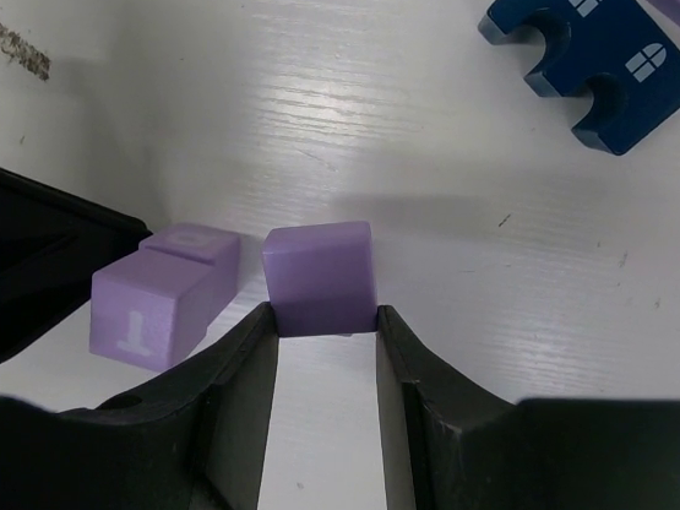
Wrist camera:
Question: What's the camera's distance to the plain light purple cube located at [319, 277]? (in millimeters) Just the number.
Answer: 131

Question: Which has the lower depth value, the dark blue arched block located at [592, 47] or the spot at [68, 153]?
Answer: dark blue arched block located at [592, 47]

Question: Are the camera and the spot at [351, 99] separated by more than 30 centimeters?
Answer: no

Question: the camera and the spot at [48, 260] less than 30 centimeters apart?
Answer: yes

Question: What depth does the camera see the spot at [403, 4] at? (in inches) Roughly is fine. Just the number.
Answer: 6

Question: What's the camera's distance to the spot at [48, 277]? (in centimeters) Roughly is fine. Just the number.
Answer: 16

